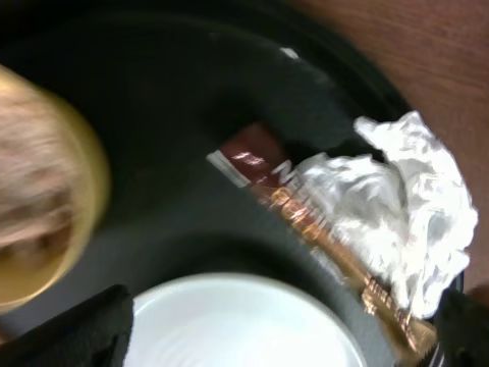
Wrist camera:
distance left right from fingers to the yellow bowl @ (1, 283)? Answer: 14.3 centimeters left
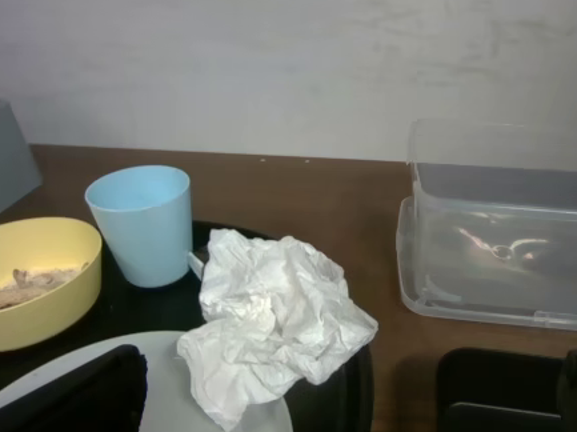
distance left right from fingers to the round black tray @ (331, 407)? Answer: 1.2 centimeters left
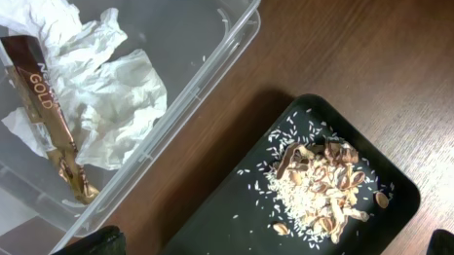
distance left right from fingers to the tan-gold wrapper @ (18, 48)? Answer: 22.7 centimeters left
